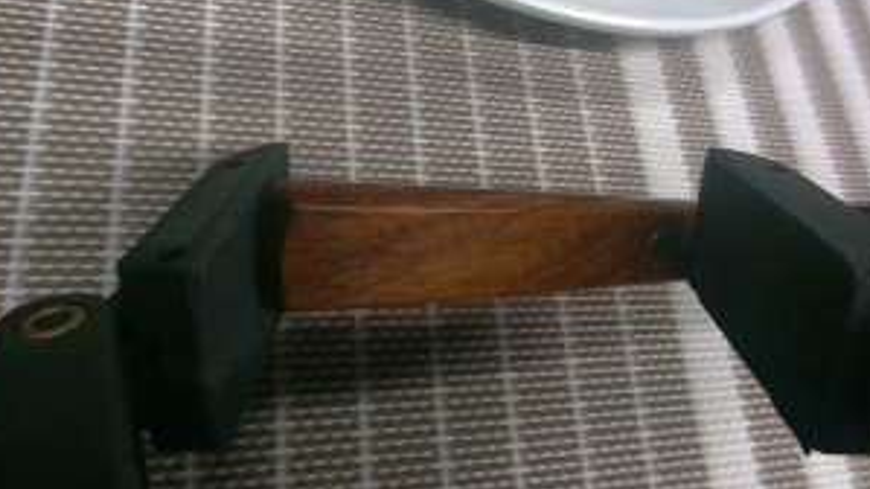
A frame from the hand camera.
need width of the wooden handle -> 0.014 m
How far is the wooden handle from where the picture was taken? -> 0.081 m
